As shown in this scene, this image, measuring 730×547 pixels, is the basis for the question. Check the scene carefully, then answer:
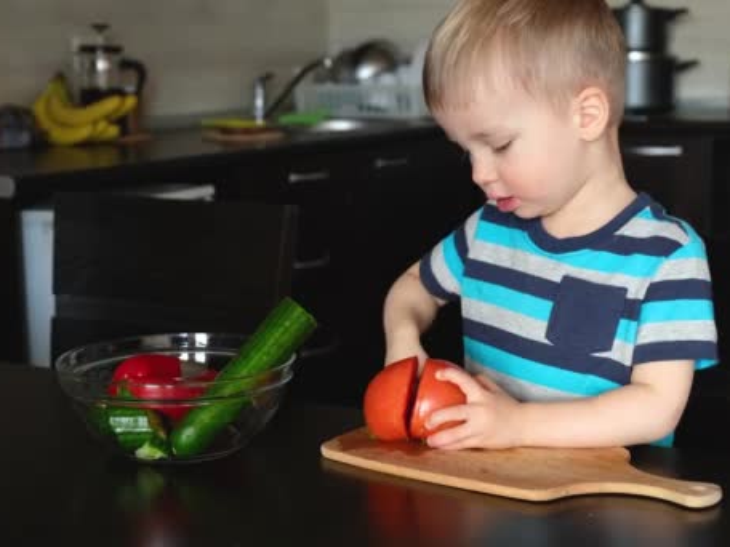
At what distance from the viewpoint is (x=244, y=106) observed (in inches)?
157

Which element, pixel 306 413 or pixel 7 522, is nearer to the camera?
pixel 7 522

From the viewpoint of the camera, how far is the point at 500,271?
1323 millimetres

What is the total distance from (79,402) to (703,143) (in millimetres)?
2749

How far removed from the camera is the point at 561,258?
4.11ft

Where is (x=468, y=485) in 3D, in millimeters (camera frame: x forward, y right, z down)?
(904, 73, 150)

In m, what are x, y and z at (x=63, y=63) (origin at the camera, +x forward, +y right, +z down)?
(3.27, -0.78, -0.54)

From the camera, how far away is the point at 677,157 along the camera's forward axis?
3473 mm

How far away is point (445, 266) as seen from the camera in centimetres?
139

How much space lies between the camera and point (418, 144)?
3.56 metres

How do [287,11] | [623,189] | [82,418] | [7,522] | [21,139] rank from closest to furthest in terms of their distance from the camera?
[7,522] → [82,418] → [623,189] → [21,139] → [287,11]

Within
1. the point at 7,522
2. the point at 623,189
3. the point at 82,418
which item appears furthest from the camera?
the point at 623,189

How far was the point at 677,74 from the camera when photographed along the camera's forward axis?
406 centimetres

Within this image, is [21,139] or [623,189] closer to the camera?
[623,189]

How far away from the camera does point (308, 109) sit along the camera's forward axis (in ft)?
13.3

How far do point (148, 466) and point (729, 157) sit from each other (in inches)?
113

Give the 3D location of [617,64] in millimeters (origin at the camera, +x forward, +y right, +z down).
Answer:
(1201, 237, -196)

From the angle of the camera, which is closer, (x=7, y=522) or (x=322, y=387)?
(x=7, y=522)

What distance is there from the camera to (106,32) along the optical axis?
3385mm

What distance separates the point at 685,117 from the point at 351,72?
103 cm

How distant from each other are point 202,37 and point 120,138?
2.53 ft

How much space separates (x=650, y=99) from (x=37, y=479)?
3.12 m

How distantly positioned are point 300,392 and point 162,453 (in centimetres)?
132
